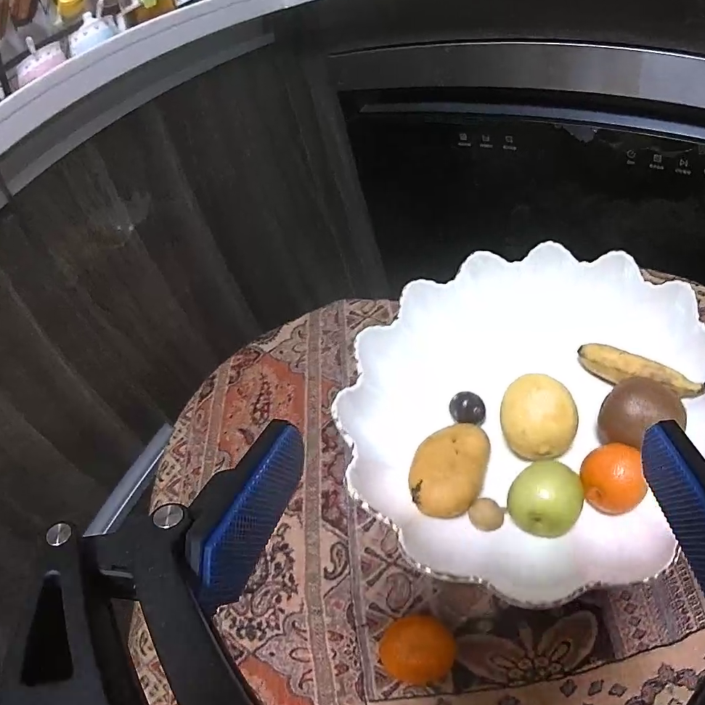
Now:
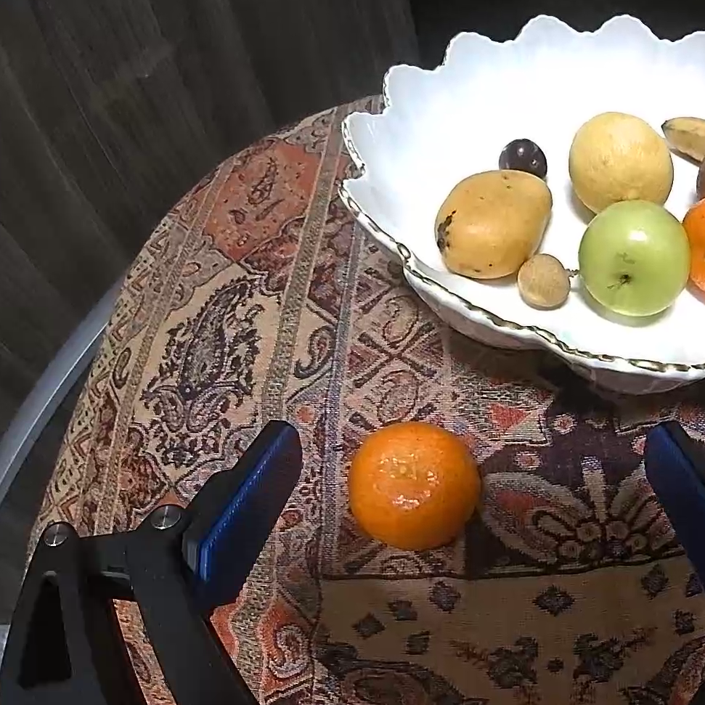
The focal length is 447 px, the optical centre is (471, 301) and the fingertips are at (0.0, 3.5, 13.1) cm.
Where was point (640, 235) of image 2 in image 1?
[546, 493]
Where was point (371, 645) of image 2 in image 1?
out of view
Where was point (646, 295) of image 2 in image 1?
[552, 526]
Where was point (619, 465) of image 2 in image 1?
[542, 623]
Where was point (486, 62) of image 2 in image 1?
[434, 306]
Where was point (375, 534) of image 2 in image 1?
[399, 678]
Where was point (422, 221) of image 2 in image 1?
[399, 478]
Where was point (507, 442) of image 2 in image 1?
[471, 616]
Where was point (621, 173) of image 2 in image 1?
[535, 440]
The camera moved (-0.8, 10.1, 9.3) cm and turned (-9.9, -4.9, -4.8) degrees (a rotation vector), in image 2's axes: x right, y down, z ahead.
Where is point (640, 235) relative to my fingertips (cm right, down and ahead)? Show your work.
Match in image 1: (546, 493)
Lens distortion: too large to triangulate
Depth: about 16.3 cm
Right of the camera: about 6.5 cm
Down from the camera: about -2.6 cm
Offset = (right, down, depth) - fingertips = (6.5, -2.6, 16.3) - (0.0, 3.5, 13.1) = (6.5, -6.1, 3.2) cm
Is that point where the fingertips would close? no
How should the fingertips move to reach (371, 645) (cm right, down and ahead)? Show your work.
Match in image 1: out of view, so can't triangulate
Depth: about 12.2 cm
Right of the camera: about -3.6 cm
Down from the camera: about 12.3 cm
Offset = (right, down, depth) - fingertips = (-3.6, 12.3, 12.2) - (0.0, 3.5, 13.1) = (-3.6, 8.8, -0.9) cm
Is that point where the fingertips would close? no
